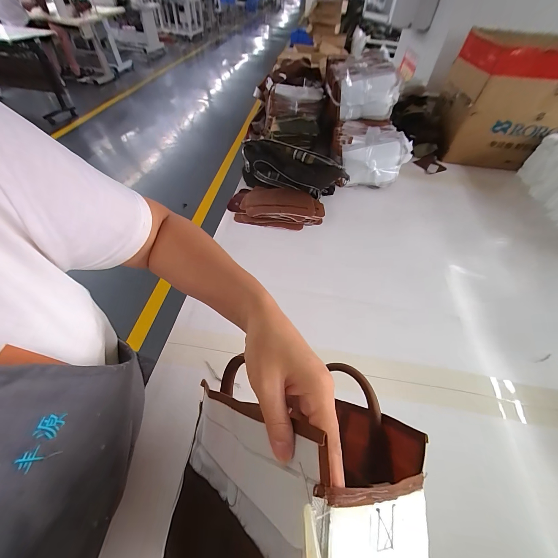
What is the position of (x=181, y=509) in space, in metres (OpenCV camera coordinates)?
(-0.113, 0.268, 0.297)

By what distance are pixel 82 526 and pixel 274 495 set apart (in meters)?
0.170

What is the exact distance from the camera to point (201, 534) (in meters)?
0.264

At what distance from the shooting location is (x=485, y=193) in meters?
0.904

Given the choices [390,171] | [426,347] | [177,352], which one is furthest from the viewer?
[390,171]

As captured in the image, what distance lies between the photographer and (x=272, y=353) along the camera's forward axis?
0.199 meters

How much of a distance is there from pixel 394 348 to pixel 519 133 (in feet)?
2.927

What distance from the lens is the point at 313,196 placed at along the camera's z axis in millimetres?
776

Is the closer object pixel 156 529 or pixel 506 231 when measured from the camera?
pixel 156 529

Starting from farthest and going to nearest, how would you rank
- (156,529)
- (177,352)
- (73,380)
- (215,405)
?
(177,352) → (156,529) → (215,405) → (73,380)

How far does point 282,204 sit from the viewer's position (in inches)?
28.45

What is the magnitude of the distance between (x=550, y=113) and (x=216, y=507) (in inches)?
50.32

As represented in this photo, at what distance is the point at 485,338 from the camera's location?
0.540m

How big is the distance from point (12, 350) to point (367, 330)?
52.9 centimetres

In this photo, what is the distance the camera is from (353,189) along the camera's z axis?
835mm

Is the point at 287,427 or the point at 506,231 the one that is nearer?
the point at 287,427

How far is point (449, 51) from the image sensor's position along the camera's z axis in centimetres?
94.1

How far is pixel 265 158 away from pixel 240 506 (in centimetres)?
71.9

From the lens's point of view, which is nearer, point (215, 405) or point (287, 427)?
point (287, 427)

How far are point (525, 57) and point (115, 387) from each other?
1172 millimetres

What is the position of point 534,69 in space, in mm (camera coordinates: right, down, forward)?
(717, -587, 717)

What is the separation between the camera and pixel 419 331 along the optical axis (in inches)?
21.50

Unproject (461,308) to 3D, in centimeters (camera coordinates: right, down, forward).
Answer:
(40.3, 6.6, 56.5)
